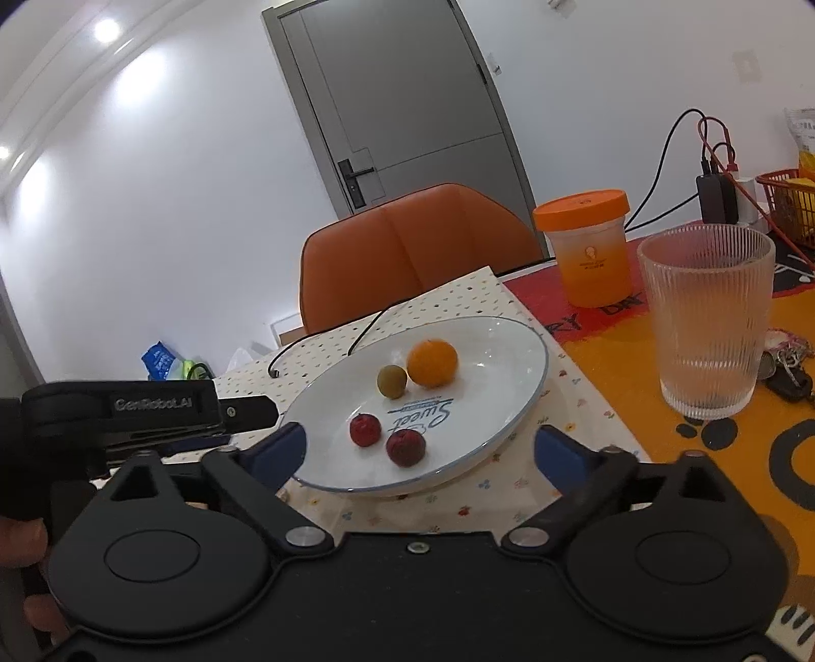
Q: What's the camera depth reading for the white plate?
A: around 27.1cm
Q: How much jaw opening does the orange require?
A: around 4.2cm
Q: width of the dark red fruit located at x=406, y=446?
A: around 2.6cm
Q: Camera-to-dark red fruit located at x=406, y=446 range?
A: around 23.9cm
